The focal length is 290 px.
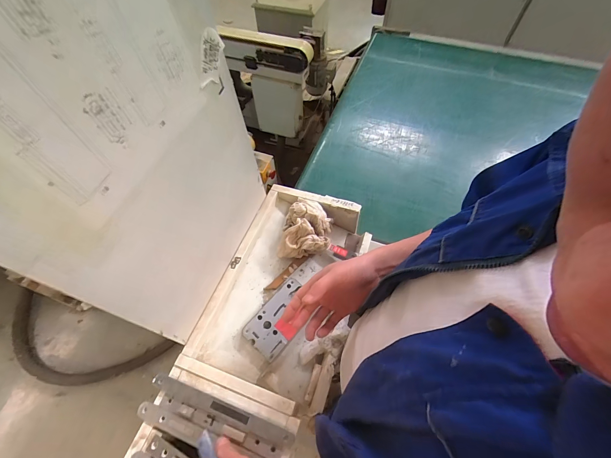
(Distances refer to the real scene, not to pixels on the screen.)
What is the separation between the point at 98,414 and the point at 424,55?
235.5 centimetres

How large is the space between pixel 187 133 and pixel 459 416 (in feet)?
1.28

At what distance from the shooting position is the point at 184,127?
1.157 ft

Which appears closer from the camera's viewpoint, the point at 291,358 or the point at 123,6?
the point at 123,6

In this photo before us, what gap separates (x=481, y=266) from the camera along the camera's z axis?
0.25 m

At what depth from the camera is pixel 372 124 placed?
109.7 centimetres

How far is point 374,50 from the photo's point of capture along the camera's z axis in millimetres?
1321

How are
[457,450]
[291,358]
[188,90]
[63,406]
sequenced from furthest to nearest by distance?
1. [63,406]
2. [291,358]
3. [188,90]
4. [457,450]

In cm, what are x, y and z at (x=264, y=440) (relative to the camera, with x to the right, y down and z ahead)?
(-5.7, 29.3, 40.0)

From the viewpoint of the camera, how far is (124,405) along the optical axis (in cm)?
150.7

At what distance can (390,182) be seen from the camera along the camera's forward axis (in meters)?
0.98

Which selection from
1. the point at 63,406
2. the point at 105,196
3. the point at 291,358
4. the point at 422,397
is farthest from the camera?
the point at 63,406

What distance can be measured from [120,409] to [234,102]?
1775 mm

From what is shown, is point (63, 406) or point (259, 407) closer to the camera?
point (259, 407)

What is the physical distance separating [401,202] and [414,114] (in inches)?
16.28

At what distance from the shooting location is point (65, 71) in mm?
219

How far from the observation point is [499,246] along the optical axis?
23.8 centimetres

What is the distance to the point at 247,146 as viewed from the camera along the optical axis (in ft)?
1.73

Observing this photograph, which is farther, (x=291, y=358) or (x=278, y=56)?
(x=278, y=56)

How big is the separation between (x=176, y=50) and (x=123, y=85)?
3.19 inches

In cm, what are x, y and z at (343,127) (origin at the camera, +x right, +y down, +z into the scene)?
(14.7, -39.2, 111.2)

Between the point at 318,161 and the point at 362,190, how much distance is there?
0.20 meters

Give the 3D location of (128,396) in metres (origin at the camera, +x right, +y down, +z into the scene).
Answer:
(-0.932, 0.884, 1.521)
